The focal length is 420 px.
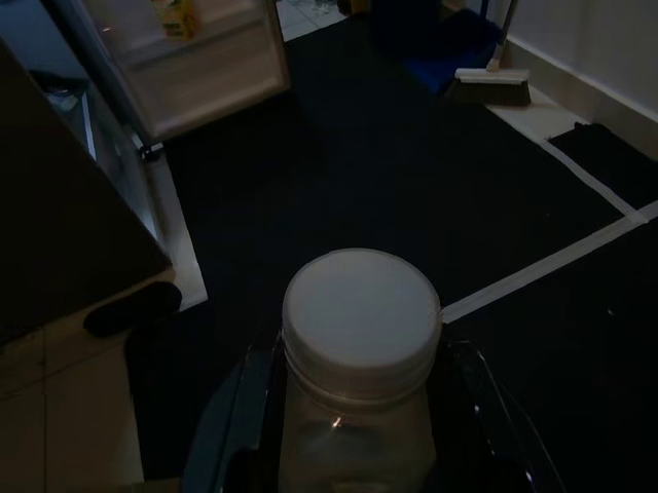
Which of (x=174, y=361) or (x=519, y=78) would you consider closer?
(x=174, y=361)

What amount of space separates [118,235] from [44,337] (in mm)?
335

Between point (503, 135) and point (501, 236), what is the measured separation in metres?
0.400

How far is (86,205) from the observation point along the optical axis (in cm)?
86.4

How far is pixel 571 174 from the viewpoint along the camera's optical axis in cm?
111.5

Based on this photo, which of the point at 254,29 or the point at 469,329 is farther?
the point at 254,29

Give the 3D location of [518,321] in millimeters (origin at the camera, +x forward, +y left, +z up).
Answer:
(884, -394, -162)

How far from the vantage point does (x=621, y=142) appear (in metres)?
1.155

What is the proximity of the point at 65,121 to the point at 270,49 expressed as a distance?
77.2 cm

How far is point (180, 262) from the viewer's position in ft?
3.612

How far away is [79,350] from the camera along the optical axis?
3.208 ft

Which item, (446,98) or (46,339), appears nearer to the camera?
(46,339)

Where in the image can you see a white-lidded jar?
(360,338)

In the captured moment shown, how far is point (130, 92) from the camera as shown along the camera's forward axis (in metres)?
1.217

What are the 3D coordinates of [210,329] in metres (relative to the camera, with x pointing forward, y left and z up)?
(0.966, 0.281, -0.193)

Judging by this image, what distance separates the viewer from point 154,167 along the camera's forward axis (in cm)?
136.6

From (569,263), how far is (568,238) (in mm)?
73

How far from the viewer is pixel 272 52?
136.4cm
